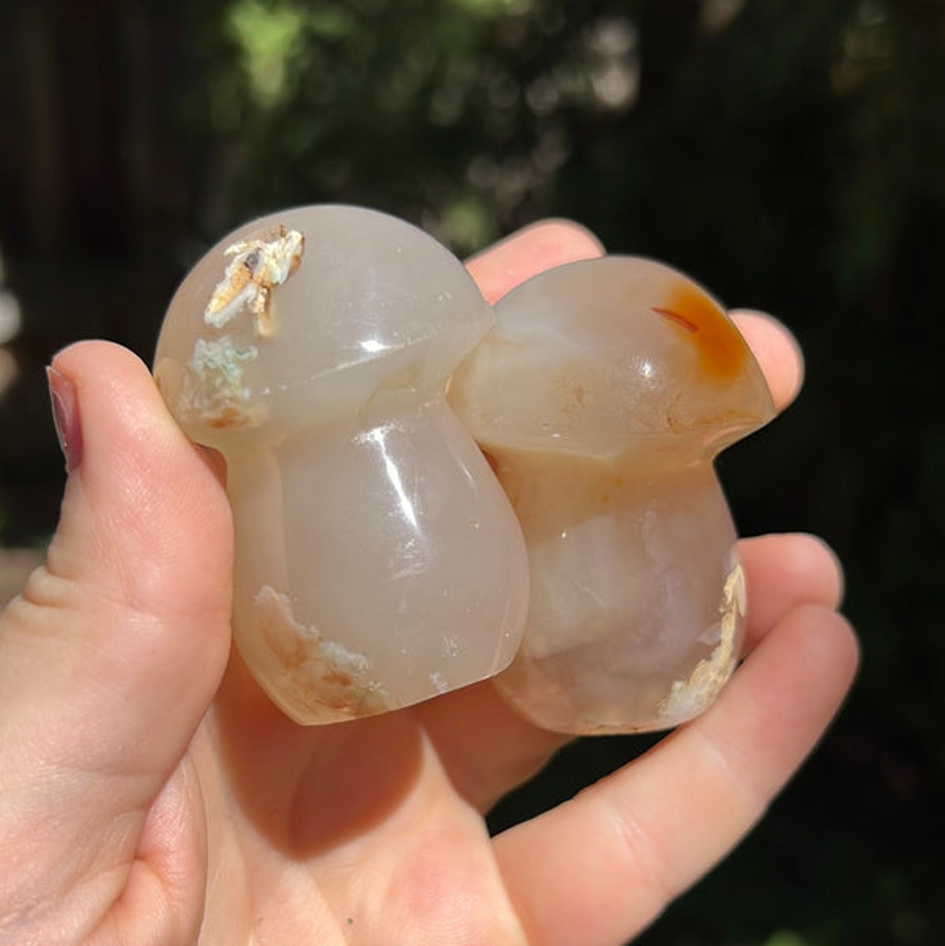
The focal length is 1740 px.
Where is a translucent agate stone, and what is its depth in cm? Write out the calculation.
Pixel: (349, 461)
Endpoints: (292, 210), (406, 702)
Size in the image = √((406 - 292)² + (702 - 210)²) = 505 px
Actual size ≈ 6.0 cm
Distance from the camera = focal length · actual size / size in the image = 1740 · 6.0 / 505 = 20.7 cm
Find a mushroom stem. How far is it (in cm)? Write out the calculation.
Pixel: (373, 563)
Endpoints: (332, 721), (414, 399)
Size in the image = √((414 - 332)² + (721 - 399)²) = 332 px
Actual size ≈ 4.0 cm
Distance from the camera = focal length · actual size / size in the image = 1740 · 4.0 / 332 = 21.0 cm
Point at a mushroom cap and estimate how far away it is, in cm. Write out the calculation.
Pixel: (313, 322)
Endpoints: (155, 369), (470, 278)
Size in the image = √((470 - 155)² + (369 - 278)²) = 328 px
Actual size ≈ 3.9 cm
Distance from the camera = focal length · actual size / size in the image = 1740 · 3.9 / 328 = 20.7 cm
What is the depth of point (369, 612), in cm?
20.7
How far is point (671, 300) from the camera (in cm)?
22.2
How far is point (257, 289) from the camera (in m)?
0.207
